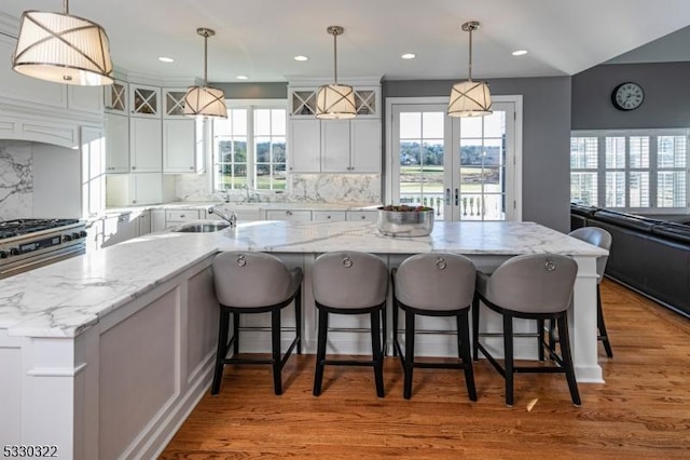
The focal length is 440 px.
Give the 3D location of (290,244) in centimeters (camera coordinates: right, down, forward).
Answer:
(-35, 9, 280)

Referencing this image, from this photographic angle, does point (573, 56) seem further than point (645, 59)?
No

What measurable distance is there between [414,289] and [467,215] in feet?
11.7

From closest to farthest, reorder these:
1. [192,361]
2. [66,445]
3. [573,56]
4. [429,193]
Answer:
[66,445] < [192,361] < [573,56] < [429,193]

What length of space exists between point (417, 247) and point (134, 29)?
3.25 metres

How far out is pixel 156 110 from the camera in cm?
562

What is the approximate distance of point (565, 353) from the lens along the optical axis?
2.44 metres

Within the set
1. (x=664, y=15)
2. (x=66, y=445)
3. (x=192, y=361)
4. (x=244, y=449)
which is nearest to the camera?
(x=66, y=445)

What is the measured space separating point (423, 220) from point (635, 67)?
273 inches

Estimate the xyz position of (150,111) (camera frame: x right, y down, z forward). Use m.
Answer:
(-2.49, -1.51, 5.59)

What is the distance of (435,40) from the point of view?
4191 mm

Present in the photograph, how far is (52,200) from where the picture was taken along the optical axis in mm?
4309

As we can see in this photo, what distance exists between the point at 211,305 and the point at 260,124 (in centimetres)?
378

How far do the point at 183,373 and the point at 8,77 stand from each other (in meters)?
2.95

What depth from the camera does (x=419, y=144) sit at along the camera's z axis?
5734 mm

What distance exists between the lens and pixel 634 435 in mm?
2148

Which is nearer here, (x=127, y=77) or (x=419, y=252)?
(x=419, y=252)

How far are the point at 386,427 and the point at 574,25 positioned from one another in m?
3.69

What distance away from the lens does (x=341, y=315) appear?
3100 millimetres

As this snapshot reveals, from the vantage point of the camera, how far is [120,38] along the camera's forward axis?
4156mm

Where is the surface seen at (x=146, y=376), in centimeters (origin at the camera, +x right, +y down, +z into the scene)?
(-86, 63, 189)

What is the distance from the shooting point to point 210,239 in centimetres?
302

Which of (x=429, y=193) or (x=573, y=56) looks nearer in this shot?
(x=573, y=56)
